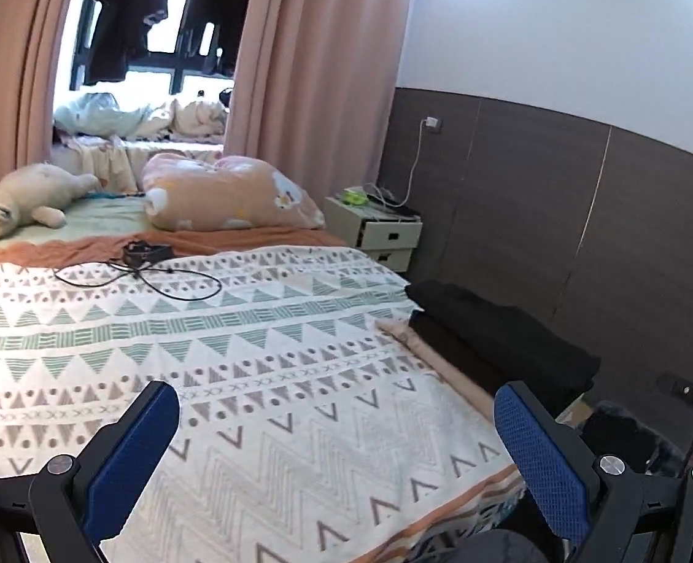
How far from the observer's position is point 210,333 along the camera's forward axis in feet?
2.321

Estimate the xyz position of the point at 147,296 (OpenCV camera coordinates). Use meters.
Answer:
(-0.453, 0.036, 0.777)

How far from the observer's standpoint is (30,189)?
3.128 feet

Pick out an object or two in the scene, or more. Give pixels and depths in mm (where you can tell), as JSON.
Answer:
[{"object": "plush toy", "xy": [24, 209], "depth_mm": 924}, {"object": "black cable", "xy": [141, 270]}, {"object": "pink pillow", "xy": [227, 202], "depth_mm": 1212}, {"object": "bed", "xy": [209, 399], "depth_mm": 543}]

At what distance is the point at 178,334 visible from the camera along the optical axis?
68.0 cm

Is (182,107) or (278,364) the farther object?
(182,107)

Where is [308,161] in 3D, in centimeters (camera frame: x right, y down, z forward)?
(-19.5, -62.0, 188.9)

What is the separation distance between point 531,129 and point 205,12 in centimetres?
185.1

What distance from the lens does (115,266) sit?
2.841 feet

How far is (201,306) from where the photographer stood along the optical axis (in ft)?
2.589

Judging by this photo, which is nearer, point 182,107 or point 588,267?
point 588,267

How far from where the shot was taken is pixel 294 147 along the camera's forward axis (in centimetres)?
180.3

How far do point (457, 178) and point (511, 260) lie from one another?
49.7 cm

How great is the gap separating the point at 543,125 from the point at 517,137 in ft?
0.487

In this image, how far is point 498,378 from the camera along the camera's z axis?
23.04 inches

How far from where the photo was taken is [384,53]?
1840 millimetres

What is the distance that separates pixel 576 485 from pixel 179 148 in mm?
1900

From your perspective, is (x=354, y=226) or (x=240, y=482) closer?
(x=240, y=482)
